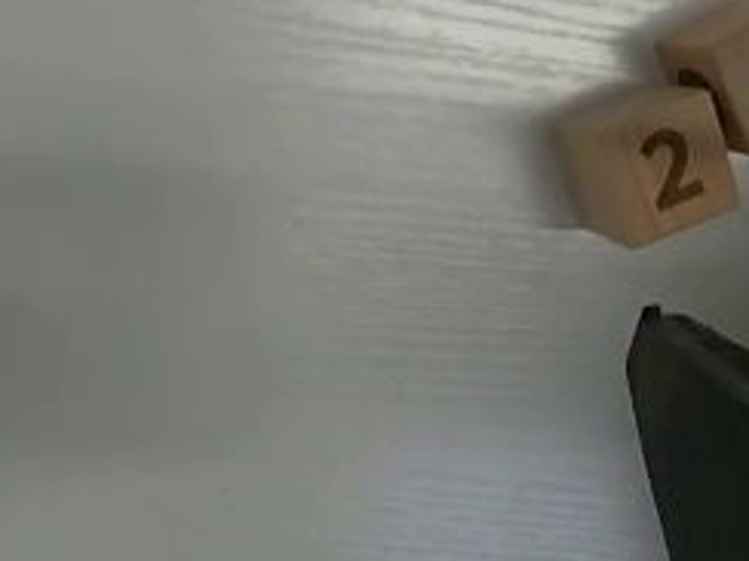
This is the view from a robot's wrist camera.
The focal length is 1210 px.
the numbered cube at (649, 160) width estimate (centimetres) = 3.7
